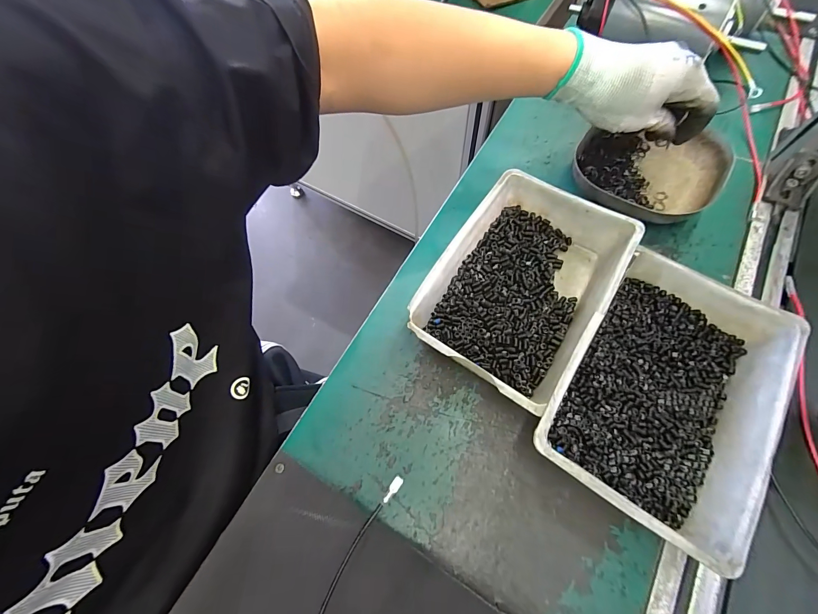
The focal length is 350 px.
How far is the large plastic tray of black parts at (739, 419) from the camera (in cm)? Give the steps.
Endpoints: (741, 293), (631, 519)
Real span ≈ 20.4 cm
Span in the image = √((741 − 631)² + (519 − 293)²) = 251 px
Depth = focal length × real span ÷ span in the image = 350 × 20.4 ÷ 251 = 28.4 cm
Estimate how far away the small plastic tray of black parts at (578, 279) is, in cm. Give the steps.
Endpoints: (578, 197), (472, 372)
Real span ≈ 19.3 cm
Span in the image = √((578 − 472)² + (372 − 197)²) = 205 px
Depth = focal length × real span ÷ span in the image = 350 × 19.3 ÷ 205 = 33.0 cm
